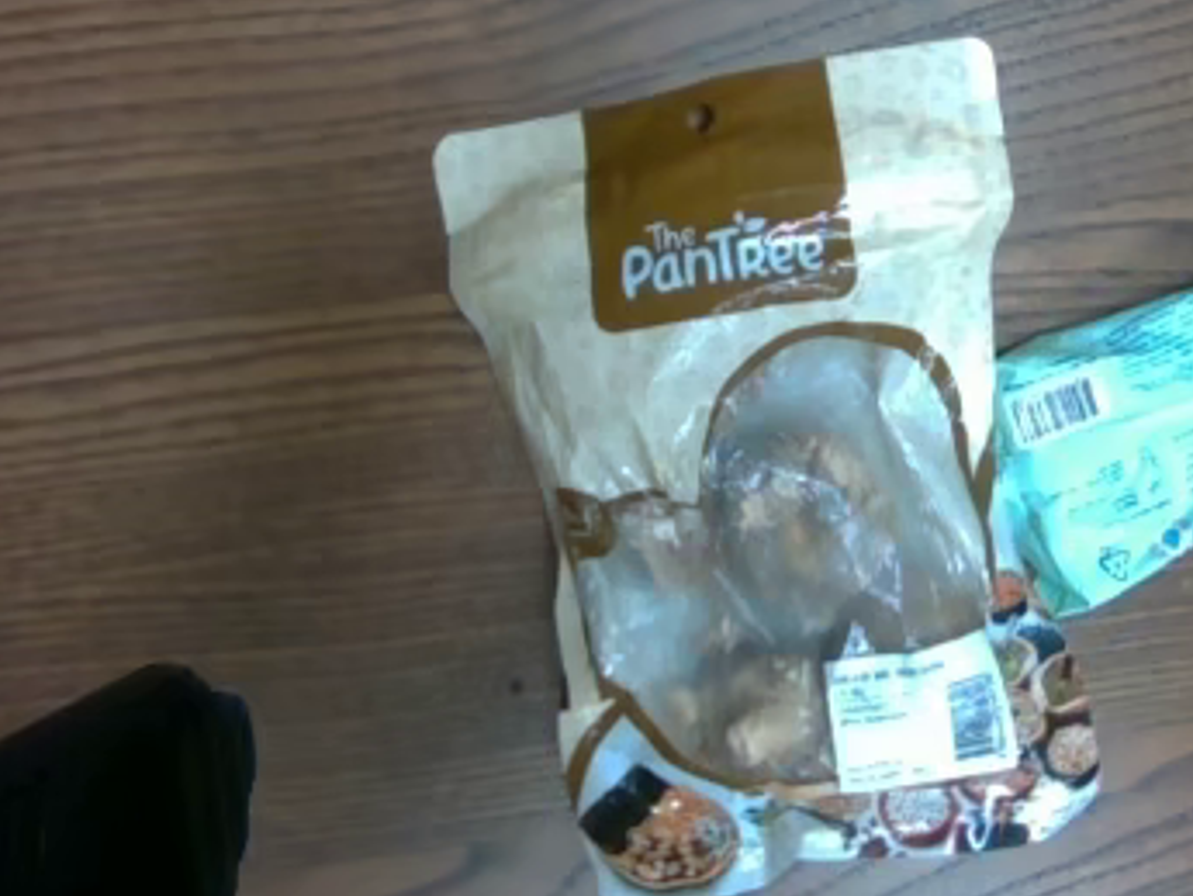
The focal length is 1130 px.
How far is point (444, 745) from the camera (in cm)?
32.7
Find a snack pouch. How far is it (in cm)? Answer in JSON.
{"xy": [720, 236], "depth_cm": 29.0}
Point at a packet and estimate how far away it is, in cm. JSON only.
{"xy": [1191, 409], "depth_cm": 32.0}
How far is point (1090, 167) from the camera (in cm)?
33.6
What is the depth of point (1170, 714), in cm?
35.2
